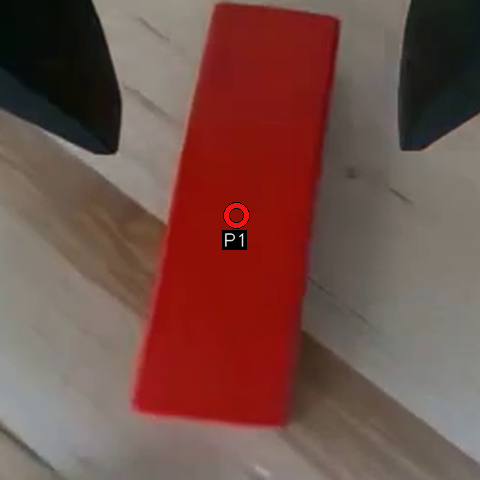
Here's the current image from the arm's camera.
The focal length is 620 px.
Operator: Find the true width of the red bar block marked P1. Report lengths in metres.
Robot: 0.024 metres
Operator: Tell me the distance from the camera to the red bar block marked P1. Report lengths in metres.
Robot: 0.105 metres
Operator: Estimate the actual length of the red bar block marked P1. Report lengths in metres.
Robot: 0.076 metres
